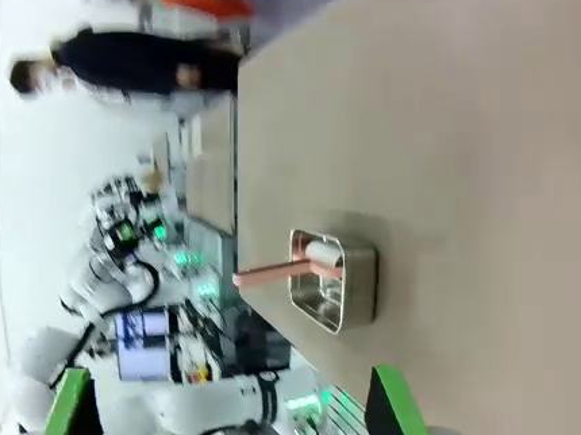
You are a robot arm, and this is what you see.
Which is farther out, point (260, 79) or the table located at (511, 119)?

point (260, 79)

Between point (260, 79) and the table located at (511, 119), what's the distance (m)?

about 0.743 m

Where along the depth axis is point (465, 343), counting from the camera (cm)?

about 47.9 cm

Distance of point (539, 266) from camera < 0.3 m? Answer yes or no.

no

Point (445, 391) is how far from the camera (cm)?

about 50.4 cm

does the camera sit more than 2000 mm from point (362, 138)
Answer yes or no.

no

